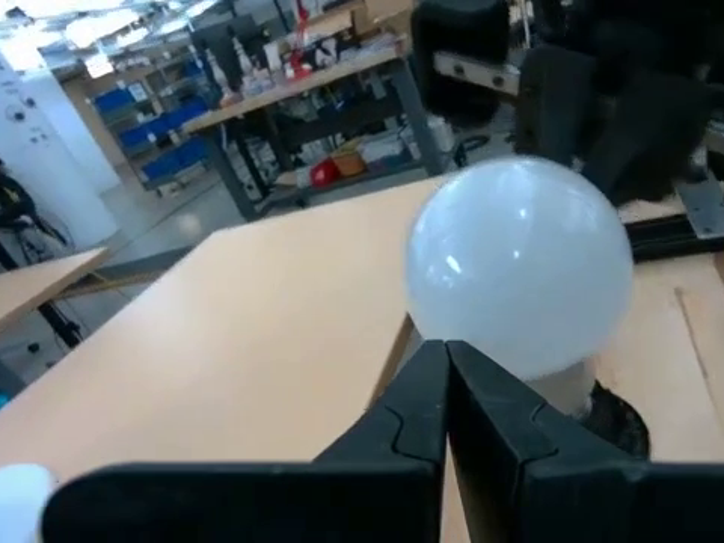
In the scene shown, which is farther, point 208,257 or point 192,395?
point 208,257

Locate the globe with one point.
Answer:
[519, 355]

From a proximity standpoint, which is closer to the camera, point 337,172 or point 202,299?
point 202,299

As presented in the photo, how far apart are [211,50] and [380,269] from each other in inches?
89.15

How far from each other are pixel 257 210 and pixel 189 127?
0.554 m

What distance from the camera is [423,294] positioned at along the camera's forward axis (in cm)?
11.3

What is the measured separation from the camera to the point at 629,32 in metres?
0.175

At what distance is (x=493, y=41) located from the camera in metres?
0.214

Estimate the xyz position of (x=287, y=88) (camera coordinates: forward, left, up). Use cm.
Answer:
(223.4, 33.0, 82.5)

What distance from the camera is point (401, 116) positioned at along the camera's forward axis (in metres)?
2.626

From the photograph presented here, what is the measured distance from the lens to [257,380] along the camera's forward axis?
653 mm

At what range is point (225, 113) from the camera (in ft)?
8.036

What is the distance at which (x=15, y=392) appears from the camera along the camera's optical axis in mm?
1481

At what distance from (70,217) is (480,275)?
5.050 metres

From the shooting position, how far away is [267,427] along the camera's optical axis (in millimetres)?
559

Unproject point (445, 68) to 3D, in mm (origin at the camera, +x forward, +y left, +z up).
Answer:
(227, -40, 95)

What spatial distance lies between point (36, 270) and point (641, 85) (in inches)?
69.26

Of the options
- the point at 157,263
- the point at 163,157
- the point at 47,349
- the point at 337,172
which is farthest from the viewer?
the point at 163,157
